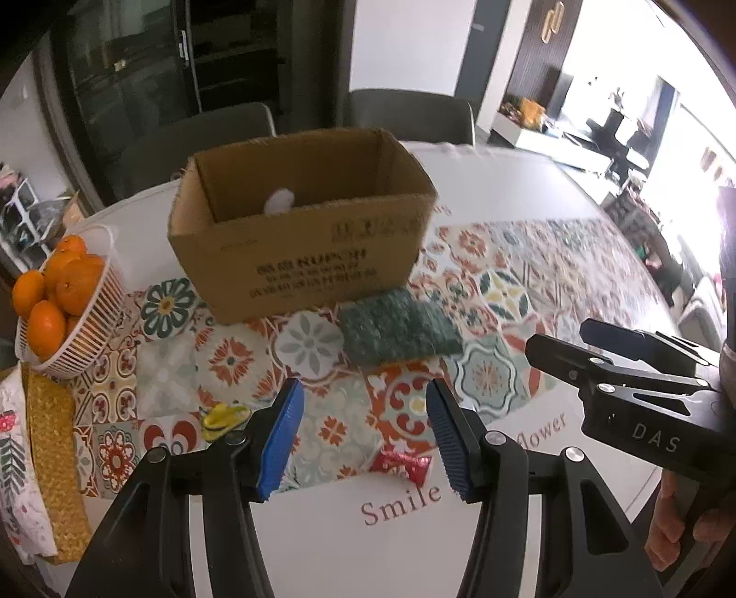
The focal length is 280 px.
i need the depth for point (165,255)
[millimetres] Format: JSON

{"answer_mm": 356}

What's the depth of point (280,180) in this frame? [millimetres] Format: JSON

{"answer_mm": 314}

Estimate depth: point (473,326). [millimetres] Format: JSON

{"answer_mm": 340}

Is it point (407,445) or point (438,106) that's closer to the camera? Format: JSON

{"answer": "point (407,445)"}

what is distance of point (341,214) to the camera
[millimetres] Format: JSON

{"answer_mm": 214}

